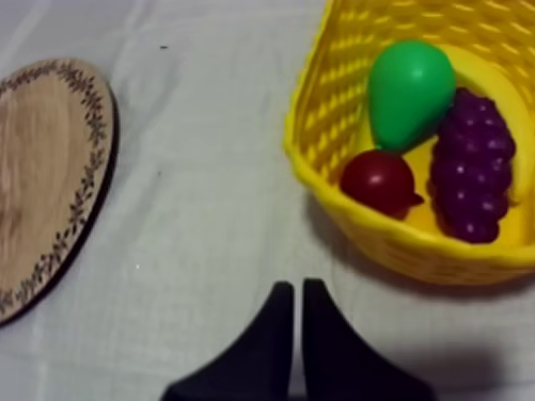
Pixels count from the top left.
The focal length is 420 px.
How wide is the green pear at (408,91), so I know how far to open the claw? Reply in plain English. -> The real width of the green pear at (408,91) is roughly 2.4 inches.
